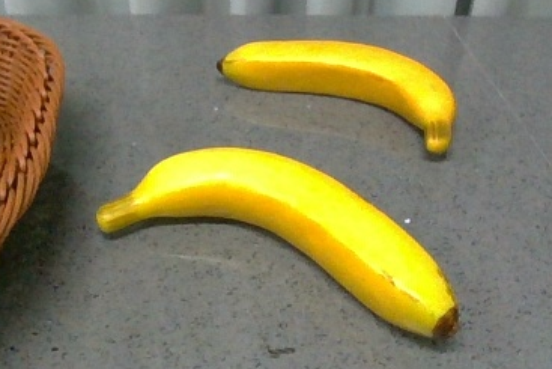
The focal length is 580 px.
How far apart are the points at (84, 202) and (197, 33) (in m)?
0.28
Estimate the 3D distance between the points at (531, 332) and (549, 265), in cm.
5.3
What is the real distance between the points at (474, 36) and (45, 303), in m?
0.49
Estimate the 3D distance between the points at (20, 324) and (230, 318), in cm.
10.5
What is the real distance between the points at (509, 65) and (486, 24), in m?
0.10
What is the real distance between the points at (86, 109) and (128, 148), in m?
0.07
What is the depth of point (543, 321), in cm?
28.7
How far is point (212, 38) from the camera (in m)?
0.58
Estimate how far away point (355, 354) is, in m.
0.27
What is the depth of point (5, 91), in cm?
42.5
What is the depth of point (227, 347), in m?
0.28
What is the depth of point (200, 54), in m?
0.55
